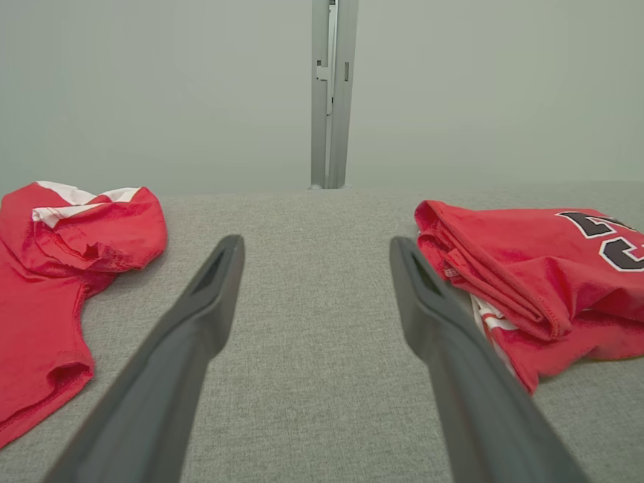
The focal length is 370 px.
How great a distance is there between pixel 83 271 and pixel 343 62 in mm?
609

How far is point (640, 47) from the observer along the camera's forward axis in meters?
0.795

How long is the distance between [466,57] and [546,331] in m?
0.679

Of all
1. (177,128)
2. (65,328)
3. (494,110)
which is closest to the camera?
(65,328)

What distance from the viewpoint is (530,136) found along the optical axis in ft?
2.823

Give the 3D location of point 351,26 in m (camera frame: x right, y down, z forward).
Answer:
(0.057, -0.405, 0.669)

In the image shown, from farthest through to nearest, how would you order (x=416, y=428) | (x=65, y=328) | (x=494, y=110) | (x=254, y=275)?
1. (x=494, y=110)
2. (x=254, y=275)
3. (x=65, y=328)
4. (x=416, y=428)

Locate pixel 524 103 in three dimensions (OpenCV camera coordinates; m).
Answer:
(0.453, -0.310, 0.815)

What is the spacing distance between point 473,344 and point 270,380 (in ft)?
0.602

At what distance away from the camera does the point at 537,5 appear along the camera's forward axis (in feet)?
2.323

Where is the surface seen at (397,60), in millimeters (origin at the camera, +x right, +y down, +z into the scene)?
(152, -361, 716)

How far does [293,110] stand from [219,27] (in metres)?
0.203

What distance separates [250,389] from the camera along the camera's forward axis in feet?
0.741

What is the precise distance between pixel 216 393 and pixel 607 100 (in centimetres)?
105.7

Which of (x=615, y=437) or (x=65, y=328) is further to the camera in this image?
(x=65, y=328)

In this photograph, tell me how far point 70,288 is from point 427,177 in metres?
0.766

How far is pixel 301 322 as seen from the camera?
0.271 meters

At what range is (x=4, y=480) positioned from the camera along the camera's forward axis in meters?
0.177

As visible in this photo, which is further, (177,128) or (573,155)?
(573,155)

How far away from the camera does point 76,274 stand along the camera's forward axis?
289 mm

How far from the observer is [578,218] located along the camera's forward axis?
0.332 m

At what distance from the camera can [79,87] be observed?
0.644m

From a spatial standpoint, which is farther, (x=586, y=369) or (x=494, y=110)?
(x=494, y=110)
